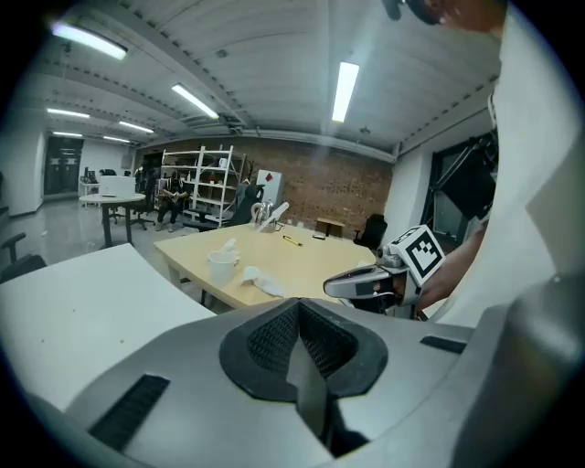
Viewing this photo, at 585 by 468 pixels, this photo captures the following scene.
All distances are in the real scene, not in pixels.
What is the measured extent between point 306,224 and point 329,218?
0.615 metres

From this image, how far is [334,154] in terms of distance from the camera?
10.375 ft

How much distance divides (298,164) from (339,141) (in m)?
1.165

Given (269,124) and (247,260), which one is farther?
(269,124)

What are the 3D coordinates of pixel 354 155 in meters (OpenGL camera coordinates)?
(1.484, 1.967, -3.099)

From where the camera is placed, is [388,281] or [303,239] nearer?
[388,281]

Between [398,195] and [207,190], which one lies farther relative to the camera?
[207,190]

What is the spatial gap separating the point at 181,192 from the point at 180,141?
10.555 feet

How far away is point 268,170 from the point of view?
3462 millimetres

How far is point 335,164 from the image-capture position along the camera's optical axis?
3.213 metres

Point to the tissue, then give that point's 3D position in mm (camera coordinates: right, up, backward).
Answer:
(260, 281), at (-108, -149, -394)

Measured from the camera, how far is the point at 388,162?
2771 mm

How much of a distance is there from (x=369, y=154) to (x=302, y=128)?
5.998 feet

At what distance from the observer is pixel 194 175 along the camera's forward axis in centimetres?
323.0

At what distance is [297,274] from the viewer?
0.484m

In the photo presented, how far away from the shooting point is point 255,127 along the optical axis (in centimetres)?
316.8

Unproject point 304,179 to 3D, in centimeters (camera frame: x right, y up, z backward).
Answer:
(22.5, 136.3, -339.2)

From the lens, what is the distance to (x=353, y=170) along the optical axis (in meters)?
3.176

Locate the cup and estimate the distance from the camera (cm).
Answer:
[223,266], 31.7 cm
